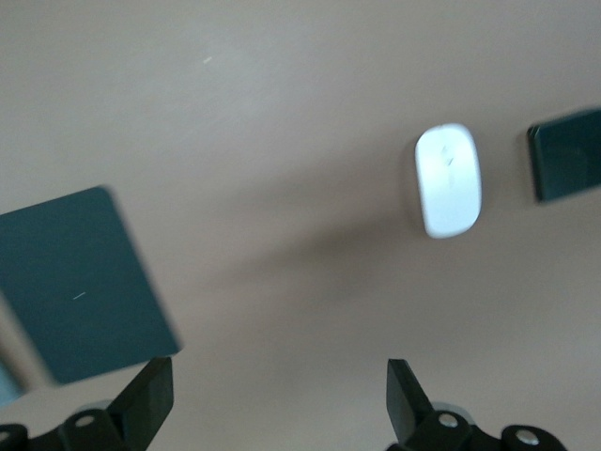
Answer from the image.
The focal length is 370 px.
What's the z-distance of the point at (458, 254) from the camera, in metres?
Somewhere near 0.409 metres.
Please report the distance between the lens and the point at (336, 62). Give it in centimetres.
I'd say 34.6 centimetres.
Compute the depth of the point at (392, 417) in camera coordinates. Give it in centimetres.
About 14.0 centimetres.
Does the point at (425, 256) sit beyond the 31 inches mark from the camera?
No.
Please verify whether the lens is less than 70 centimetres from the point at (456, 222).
Yes.
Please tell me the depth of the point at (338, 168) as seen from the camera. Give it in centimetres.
Estimated at 37.5 centimetres.
